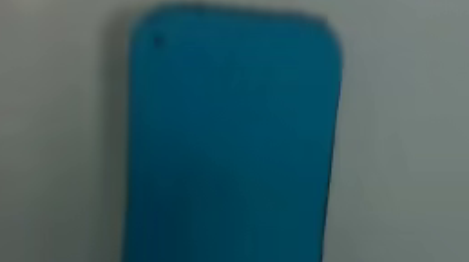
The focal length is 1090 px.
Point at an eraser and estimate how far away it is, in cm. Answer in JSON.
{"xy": [229, 215], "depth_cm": 25.2}
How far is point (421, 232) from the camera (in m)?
0.270
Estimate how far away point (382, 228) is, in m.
0.270
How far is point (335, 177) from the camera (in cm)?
26.3
